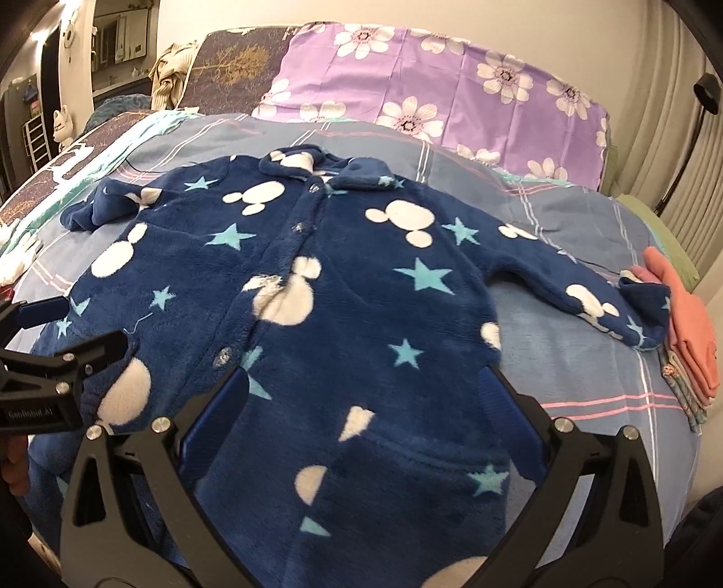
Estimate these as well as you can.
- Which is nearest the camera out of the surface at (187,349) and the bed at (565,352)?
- the surface at (187,349)
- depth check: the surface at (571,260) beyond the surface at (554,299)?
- yes
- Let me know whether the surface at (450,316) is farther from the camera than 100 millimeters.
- yes
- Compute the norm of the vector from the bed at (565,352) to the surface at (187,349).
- 337 millimeters
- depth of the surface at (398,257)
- 284 millimeters
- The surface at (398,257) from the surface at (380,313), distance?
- 84 millimeters
